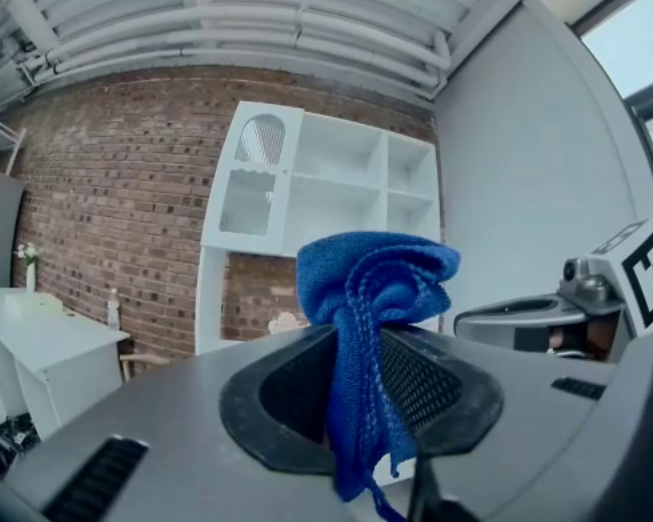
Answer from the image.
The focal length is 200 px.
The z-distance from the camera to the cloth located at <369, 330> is 11.0 cm.
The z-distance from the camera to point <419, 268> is 10.6 cm.
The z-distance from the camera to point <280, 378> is 7.3 cm.
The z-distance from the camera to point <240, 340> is 99.7 cm.
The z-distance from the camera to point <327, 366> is 10.9 cm.
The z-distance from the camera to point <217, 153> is 97.2 cm.
